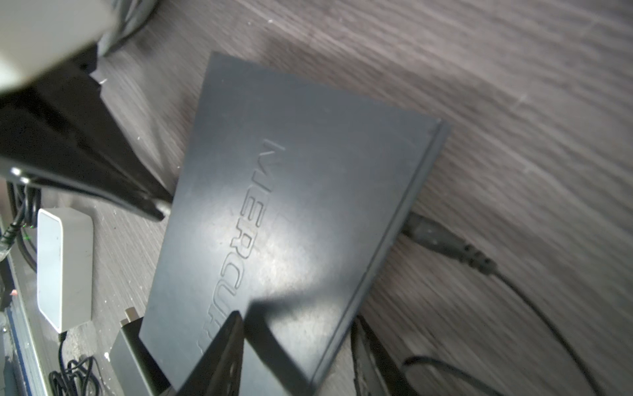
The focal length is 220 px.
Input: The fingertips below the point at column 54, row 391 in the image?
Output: no
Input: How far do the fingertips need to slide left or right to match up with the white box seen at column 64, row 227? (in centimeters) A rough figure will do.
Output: 22 cm left
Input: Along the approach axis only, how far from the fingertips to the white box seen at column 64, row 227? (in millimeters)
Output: 111 mm
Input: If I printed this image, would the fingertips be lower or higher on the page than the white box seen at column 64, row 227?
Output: lower
